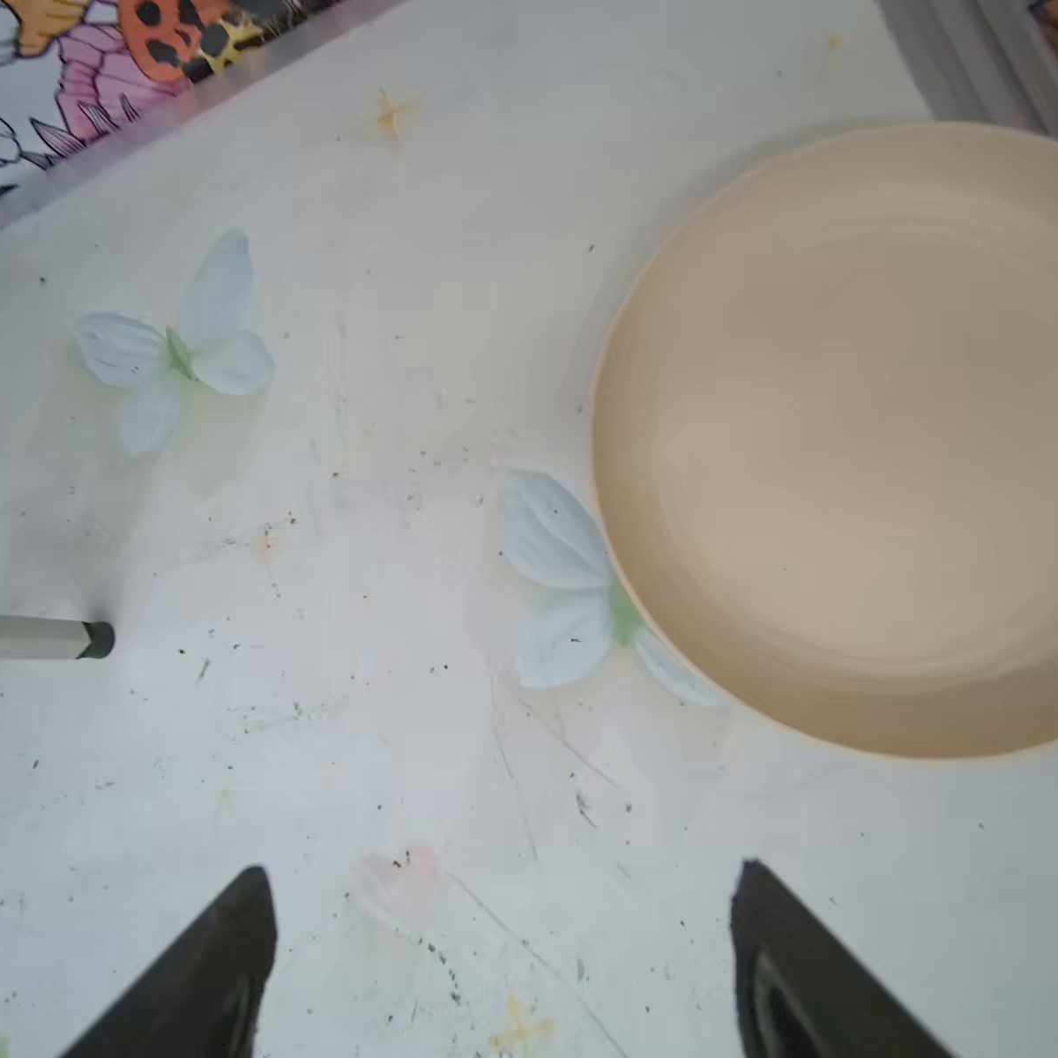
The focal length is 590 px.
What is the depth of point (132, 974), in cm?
25.5
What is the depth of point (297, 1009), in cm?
23.7
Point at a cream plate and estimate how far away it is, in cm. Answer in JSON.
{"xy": [935, 439], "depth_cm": 21.0}
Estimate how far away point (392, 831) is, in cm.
23.8
